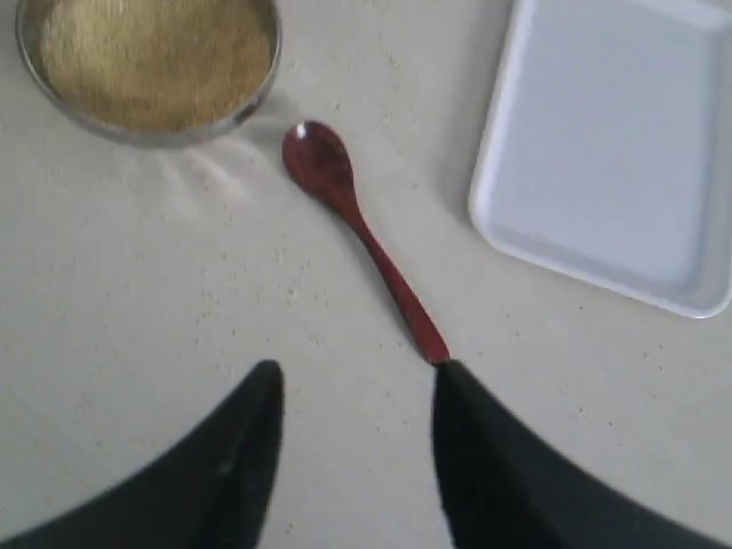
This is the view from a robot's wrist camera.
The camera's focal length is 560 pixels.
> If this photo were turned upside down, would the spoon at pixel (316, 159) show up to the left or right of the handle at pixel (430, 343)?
Right
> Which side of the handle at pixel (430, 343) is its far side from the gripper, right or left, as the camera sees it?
Right
